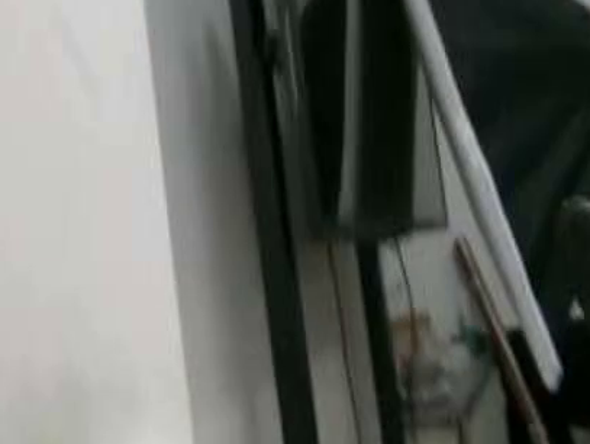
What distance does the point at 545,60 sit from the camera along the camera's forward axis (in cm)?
128.8

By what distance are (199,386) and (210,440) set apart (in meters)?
0.056

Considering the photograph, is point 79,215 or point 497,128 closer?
point 79,215

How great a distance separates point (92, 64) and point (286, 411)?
1.445 feet

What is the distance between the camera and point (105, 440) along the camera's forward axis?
92.2 cm

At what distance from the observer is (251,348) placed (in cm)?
104.4

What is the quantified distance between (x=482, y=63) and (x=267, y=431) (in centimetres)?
60.2

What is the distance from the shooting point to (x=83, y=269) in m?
0.920

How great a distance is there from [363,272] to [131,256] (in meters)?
0.609

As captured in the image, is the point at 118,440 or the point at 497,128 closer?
the point at 118,440

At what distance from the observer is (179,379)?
0.877 metres

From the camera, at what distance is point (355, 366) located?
4.354ft

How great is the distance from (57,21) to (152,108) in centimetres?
18.0

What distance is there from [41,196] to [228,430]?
0.349m

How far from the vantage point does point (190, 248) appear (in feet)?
2.996

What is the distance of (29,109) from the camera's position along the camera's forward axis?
3.085 ft

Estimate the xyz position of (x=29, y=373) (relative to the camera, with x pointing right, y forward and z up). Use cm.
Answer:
(-37.2, 96.0, -16.0)

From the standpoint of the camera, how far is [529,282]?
1252 mm

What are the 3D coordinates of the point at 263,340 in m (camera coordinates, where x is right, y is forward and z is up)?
(-0.051, 1.077, -0.133)

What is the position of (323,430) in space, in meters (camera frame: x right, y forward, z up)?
(0.042, 1.146, -0.246)
